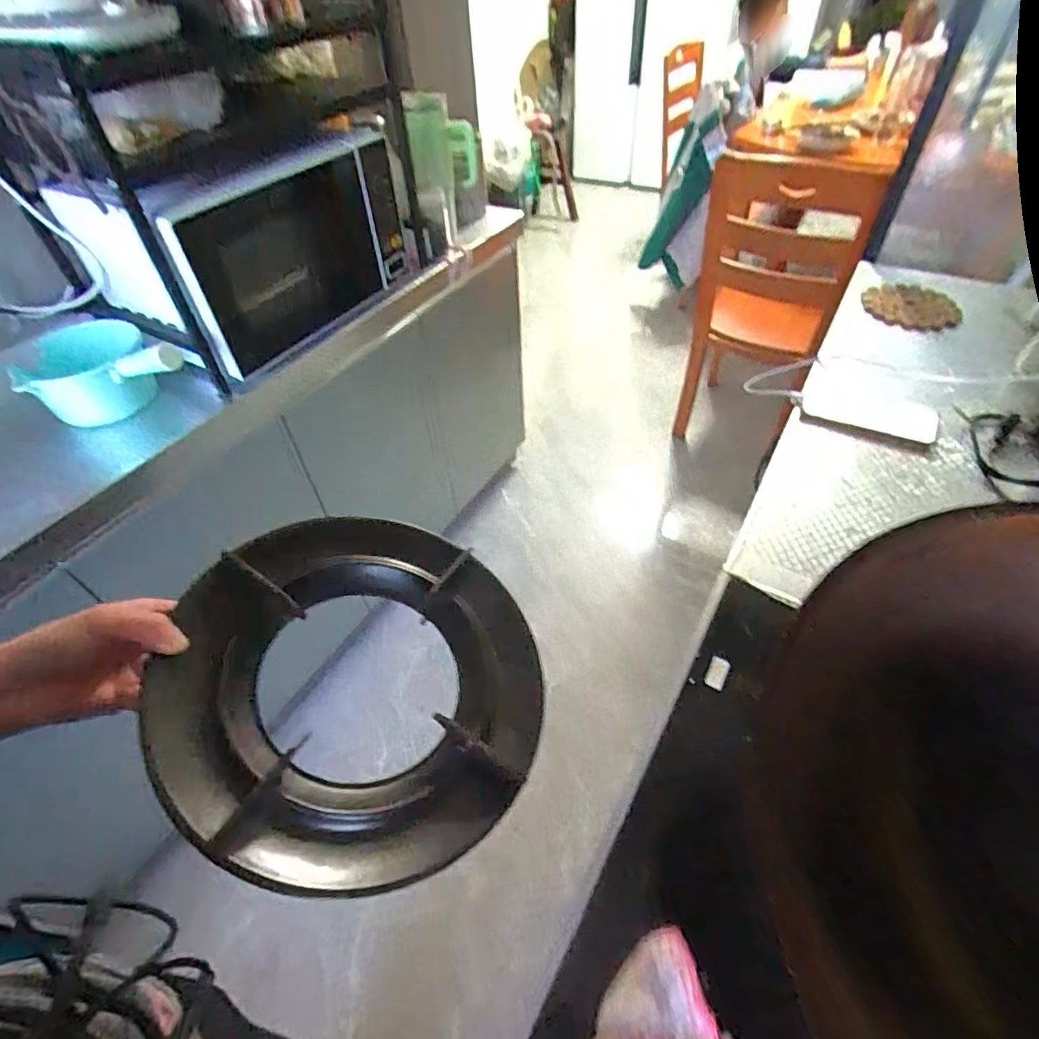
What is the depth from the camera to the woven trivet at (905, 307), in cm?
94.2
